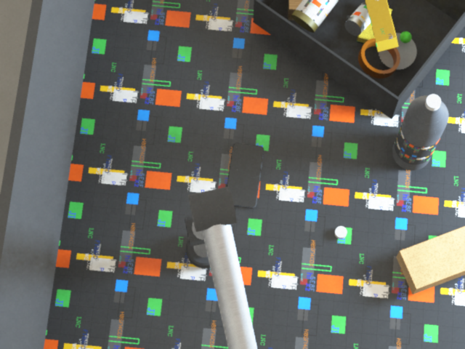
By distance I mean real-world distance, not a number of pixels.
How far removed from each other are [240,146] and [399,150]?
360 millimetres

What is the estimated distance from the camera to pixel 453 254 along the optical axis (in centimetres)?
262.8

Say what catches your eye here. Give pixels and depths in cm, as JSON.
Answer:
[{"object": "bottle", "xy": [358, 20], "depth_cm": 274.5}]

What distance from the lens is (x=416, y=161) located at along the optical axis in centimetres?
268.4

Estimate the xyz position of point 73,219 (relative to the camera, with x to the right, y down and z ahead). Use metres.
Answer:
(-0.355, 0.100, 2.707)

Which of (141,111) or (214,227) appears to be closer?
(214,227)

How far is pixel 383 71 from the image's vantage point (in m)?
2.745

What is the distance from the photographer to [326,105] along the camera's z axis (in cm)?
279.6

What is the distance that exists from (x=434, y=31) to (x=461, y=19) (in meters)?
0.127

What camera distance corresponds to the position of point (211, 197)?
195.3cm

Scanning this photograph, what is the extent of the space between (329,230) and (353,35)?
47.6cm

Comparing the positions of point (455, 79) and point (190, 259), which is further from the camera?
point (455, 79)

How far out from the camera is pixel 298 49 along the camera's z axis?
2809mm

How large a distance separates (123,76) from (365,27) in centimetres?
56.6

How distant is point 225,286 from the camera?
1.995 metres

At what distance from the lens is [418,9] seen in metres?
2.870

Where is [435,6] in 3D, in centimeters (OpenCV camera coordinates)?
(48.0, -39.6, 287.2)

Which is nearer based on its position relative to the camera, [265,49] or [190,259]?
[190,259]
